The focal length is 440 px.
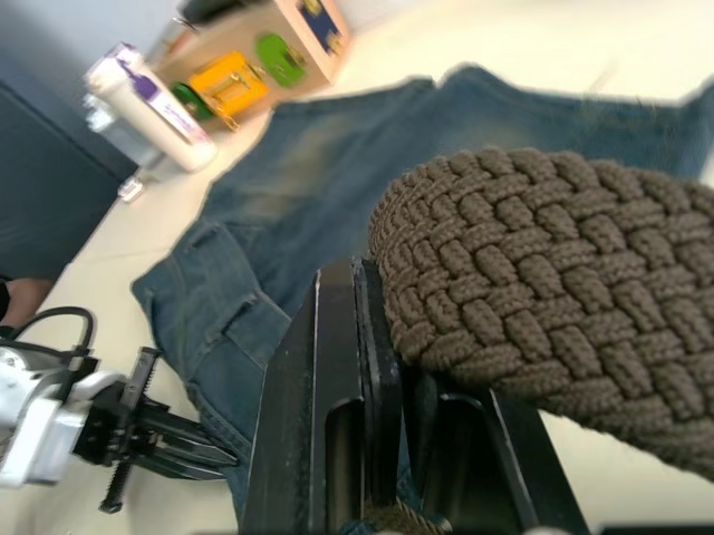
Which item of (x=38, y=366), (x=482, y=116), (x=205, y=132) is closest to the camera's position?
(x=38, y=366)

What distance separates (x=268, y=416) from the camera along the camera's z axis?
0.059m

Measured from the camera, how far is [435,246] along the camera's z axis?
2.51 inches

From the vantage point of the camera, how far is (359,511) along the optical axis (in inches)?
2.46

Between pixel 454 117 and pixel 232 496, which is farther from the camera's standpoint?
pixel 454 117

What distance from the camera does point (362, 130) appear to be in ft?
1.530

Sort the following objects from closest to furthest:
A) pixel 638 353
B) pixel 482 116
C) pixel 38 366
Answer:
pixel 638 353, pixel 38 366, pixel 482 116

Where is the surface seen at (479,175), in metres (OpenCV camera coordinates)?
(0.018, -0.013, 0.064)

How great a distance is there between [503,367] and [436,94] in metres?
0.422

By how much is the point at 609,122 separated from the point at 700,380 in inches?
12.67

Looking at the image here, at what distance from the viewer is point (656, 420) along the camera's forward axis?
0.169ft

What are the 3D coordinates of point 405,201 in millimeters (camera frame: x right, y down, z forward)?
(8, -11, 73)

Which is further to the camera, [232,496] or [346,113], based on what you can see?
[346,113]

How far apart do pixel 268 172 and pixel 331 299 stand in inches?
19.41

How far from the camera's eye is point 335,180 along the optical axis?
17.12 inches

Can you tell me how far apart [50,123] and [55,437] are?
862 millimetres

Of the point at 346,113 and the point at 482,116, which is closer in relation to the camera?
the point at 482,116

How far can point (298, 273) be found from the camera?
15.08 inches

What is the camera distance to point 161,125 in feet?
2.042

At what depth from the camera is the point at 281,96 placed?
63.2 cm

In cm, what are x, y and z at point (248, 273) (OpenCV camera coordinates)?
(-9.6, 0.9, 38.8)

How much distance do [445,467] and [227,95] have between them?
681 mm

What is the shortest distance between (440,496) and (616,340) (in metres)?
0.035
